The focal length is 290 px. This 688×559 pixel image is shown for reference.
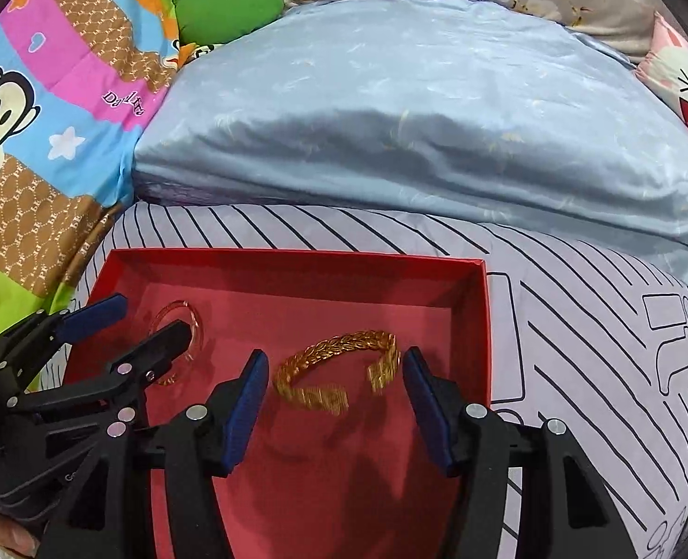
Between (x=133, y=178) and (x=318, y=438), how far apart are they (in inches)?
16.12

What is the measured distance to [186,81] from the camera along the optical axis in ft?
1.261

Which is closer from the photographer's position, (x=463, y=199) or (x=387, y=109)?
(x=387, y=109)

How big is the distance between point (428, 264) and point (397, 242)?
0.200 feet

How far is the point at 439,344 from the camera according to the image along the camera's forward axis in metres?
0.143

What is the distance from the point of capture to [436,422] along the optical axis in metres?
0.072

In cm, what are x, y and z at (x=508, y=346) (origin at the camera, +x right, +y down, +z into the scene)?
(9.0, 3.6, 13.6)

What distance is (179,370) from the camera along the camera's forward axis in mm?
160

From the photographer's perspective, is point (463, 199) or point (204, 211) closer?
point (204, 211)

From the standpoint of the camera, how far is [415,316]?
6.00 inches

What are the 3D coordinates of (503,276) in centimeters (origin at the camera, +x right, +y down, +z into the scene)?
(9.6, -0.2, 15.6)

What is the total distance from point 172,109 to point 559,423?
49.7 centimetres

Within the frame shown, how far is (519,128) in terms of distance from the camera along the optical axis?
0.185 meters

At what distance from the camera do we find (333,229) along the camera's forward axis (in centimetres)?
19.5

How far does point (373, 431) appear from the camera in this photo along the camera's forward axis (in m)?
0.128

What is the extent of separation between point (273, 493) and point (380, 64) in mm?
395

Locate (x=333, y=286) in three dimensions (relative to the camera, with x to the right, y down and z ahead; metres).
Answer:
(-0.005, 0.004, 0.153)

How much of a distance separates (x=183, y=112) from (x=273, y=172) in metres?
0.174

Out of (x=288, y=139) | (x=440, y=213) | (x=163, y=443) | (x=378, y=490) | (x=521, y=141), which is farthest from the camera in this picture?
(x=440, y=213)

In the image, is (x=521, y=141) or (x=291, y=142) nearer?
(x=521, y=141)

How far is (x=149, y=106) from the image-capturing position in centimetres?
32.7

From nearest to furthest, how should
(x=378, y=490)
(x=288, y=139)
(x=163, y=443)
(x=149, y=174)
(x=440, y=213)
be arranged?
(x=163, y=443) → (x=378, y=490) → (x=288, y=139) → (x=440, y=213) → (x=149, y=174)

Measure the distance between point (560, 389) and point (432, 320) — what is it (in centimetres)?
8.7
